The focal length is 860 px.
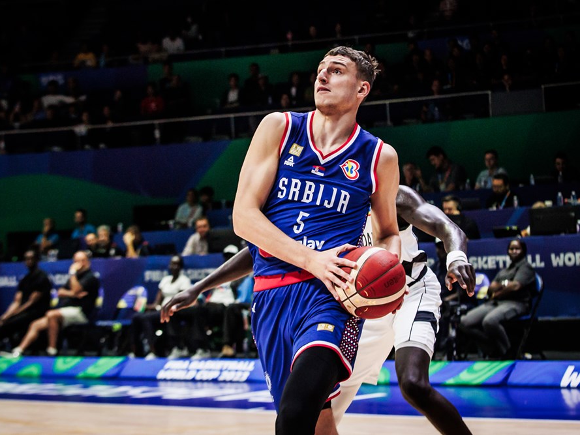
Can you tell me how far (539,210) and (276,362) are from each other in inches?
306

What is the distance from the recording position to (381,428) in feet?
21.6

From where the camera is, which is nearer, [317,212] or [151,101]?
[317,212]

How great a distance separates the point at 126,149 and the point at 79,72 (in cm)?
311

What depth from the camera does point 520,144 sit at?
47.5 ft

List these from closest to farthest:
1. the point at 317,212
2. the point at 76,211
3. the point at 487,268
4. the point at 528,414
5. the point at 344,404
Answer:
1. the point at 317,212
2. the point at 344,404
3. the point at 528,414
4. the point at 487,268
5. the point at 76,211

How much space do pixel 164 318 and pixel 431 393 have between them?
53.8 inches

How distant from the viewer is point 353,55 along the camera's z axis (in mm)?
3558

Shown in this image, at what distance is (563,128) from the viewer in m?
14.2

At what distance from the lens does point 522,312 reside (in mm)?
9601

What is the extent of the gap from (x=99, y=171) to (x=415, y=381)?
13.3 metres

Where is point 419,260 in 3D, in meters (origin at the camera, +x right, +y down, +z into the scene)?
(0.77, 0.26, 5.10)

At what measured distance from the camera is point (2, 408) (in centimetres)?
838

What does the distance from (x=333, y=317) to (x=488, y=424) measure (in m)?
3.67

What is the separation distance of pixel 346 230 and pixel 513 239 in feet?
23.9

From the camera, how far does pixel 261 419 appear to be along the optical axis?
7215 millimetres

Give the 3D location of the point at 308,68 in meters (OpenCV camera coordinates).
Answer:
(0.36, -2.97, 17.05)

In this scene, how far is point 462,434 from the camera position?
4.12m

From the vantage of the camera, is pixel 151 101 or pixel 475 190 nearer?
pixel 475 190

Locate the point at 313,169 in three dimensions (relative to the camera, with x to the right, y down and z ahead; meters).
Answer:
(0.09, -0.19, 3.46)

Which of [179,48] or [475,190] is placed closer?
[475,190]

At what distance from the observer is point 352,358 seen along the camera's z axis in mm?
3340

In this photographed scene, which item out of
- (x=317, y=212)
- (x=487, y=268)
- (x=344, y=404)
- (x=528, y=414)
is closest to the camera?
(x=317, y=212)
